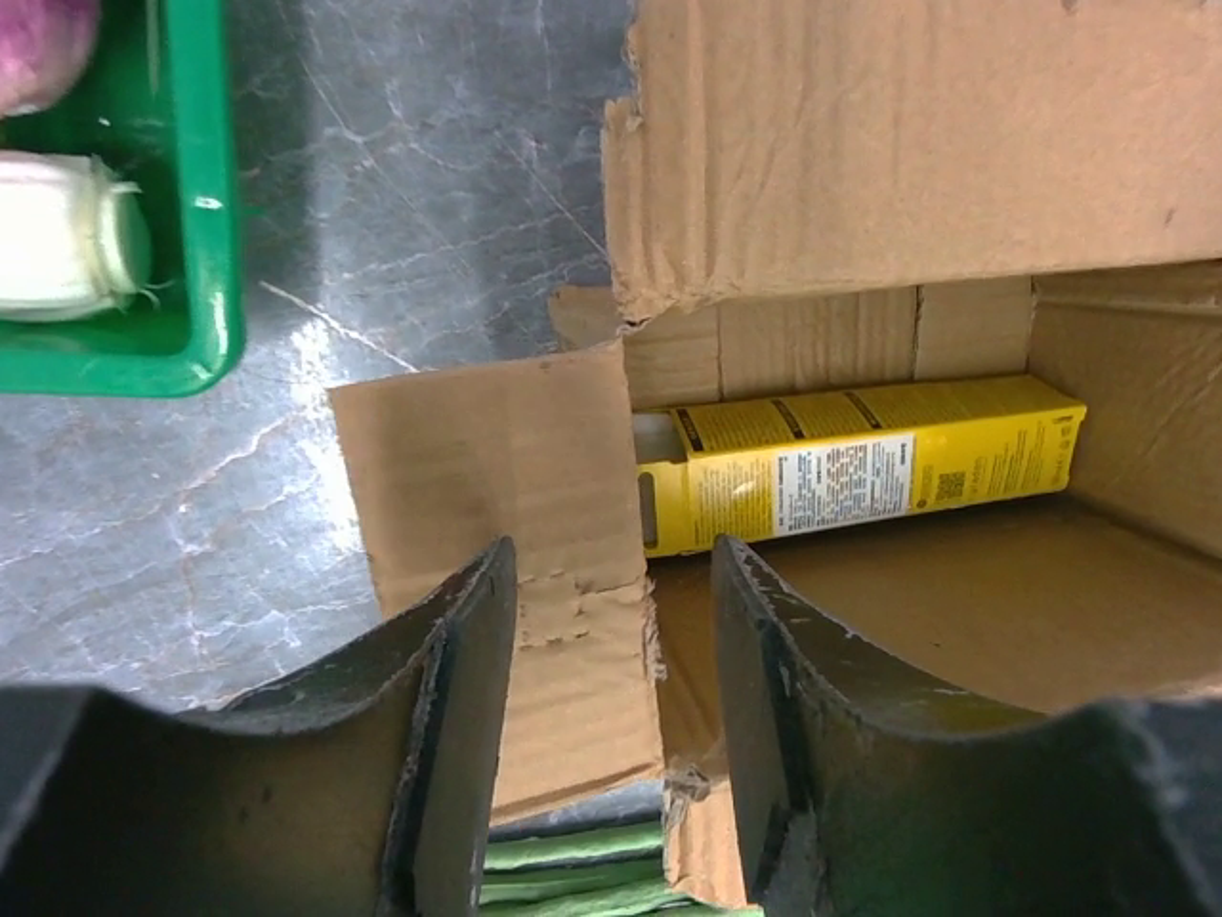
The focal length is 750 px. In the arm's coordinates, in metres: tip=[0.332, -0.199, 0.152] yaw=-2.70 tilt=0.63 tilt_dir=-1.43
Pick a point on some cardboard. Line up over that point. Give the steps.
Cardboard: pixel (825, 144)
Going straight down, the gripper lands at: (599, 535)
Gap right in the picture ≈ 0.043 m
Gap up in the picture ≈ 0.078 m
Picture right, in the arm's axes = (cos(yaw), sin(yaw)) = (cos(-2.70), sin(-2.70)) = (-0.904, -0.427)
Picture up, in the arm's axes = (-sin(yaw), cos(yaw)) = (0.427, -0.904)
Move = gap right · picture right + gap up · picture up = 0.043 · (-0.904, -0.427) + 0.078 · (0.427, -0.904) = (-0.006, -0.089) m
Target = tip + move = (0.332, -0.199) + (-0.006, -0.089) = (0.326, -0.288) m
Length of the move = √((-0.006)² + (-0.089)²) = 0.089 m
Lined up before moving (within 0.02 m)? 0.089 ≥ 0.02, so no
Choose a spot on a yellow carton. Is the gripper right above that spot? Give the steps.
Yellow carton: pixel (799, 463)
Going straight down, the gripper lands at: (599, 535)
Gap right in the picture ≈ 0.090 m
Gap up in the picture ≈ -0.014 m (measured in the arm's xy plane; from this camera angle, the point appears above the landing spot)
Picture right, in the arm's axes = (cos(yaw), sin(yaw)) = (cos(-2.70), sin(-2.70)) = (-0.904, -0.427)
Picture up, in the arm's axes = (-sin(yaw), cos(yaw)) = (0.427, -0.904)
Move = gap right · picture right + gap up · picture up = 0.090 · (-0.904, -0.427) + (-0.014) · (0.427, -0.904) = (-0.087, -0.026) m
Target = tip + move = (0.332, -0.199) + (-0.087, -0.026) = (0.245, -0.225) m
Length of the move = √((-0.087)² + (-0.026)²) = 0.091 m
Lined up (within 0.02 m)? 0.091 ≥ 0.02, so no
